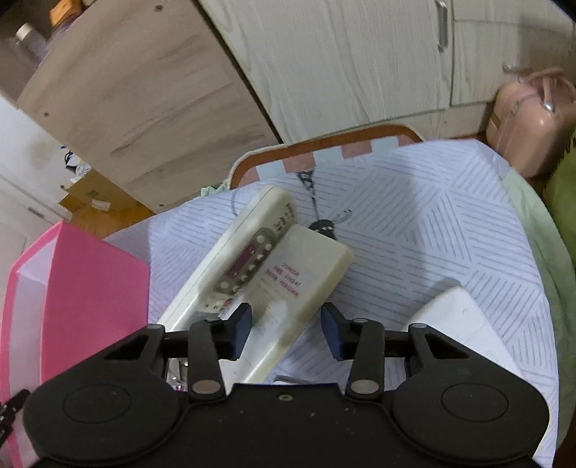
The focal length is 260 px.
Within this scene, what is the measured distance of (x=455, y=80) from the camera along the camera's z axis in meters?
0.378

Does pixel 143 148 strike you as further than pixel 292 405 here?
Yes

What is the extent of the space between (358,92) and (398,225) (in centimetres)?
38.0

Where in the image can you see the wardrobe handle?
(441, 26)

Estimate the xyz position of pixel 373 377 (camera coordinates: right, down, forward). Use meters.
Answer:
(0.023, 0.032, 0.060)

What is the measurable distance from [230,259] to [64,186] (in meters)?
1.045

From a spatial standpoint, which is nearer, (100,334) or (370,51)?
(100,334)

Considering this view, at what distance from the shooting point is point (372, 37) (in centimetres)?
31.8

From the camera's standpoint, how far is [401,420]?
4.4cm

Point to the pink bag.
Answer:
[533, 119]

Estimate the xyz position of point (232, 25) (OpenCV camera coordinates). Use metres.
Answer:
(-0.078, -0.337, 0.291)

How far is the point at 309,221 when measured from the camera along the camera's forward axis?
0.204 meters

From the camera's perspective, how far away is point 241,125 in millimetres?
514

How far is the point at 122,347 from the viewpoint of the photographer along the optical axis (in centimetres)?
7.3

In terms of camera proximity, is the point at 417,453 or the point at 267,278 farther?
the point at 267,278

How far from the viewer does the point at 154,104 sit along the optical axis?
426mm

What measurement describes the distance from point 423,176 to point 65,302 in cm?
28.9

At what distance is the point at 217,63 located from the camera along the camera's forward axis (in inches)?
14.73

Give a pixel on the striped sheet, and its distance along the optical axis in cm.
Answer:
(413,216), 17.4 cm

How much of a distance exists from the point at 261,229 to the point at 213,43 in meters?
0.397
